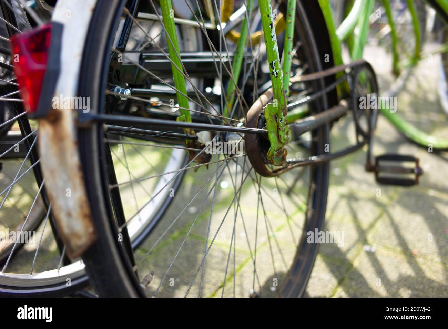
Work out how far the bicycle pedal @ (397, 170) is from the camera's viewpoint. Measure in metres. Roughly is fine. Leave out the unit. 1.3
